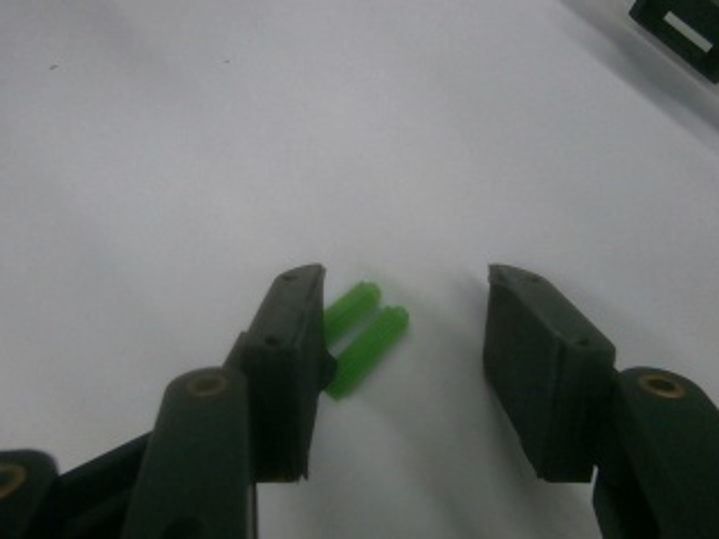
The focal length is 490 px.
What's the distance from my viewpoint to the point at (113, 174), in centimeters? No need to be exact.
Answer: 13 centimeters
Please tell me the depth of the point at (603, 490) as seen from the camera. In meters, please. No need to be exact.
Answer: 0.07 meters
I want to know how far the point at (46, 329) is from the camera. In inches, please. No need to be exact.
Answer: 5 inches
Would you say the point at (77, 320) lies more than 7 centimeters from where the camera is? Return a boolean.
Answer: true
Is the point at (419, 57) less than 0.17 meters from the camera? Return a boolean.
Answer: true
